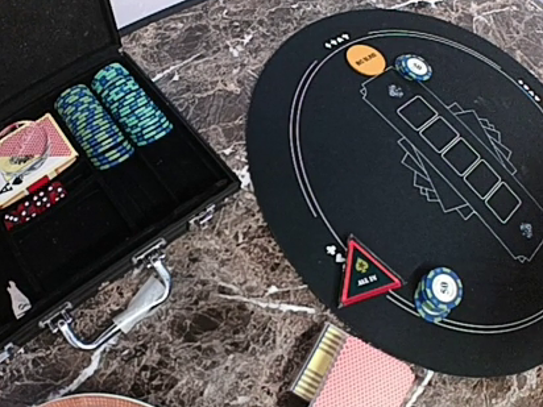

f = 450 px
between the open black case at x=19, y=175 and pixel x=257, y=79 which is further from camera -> pixel x=257, y=79
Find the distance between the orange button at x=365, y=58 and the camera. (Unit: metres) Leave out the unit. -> 0.528
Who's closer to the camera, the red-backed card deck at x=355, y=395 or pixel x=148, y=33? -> red-backed card deck at x=355, y=395
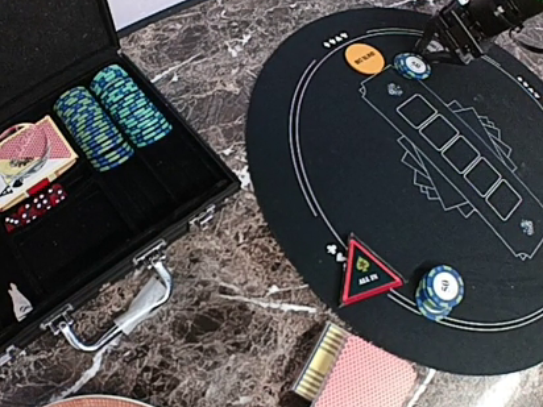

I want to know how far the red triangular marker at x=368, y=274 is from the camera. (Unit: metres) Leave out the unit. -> 0.404
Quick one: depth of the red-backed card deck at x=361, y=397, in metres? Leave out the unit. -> 0.325
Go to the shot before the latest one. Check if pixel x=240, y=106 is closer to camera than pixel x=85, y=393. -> No.
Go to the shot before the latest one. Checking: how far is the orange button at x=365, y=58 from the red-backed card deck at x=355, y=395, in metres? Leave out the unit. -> 0.386
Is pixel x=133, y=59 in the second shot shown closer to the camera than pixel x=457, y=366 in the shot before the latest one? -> No.
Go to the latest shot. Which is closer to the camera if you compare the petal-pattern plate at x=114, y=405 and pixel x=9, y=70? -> petal-pattern plate at x=114, y=405
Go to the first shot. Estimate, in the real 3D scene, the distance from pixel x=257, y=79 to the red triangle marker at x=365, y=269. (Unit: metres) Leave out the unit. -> 0.237
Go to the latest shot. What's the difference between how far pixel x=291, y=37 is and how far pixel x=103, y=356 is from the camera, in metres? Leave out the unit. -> 0.186
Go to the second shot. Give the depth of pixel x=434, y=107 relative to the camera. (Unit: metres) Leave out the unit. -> 0.512
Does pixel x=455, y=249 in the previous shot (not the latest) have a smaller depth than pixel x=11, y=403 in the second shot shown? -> No.
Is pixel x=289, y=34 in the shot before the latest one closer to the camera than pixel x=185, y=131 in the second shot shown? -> No.
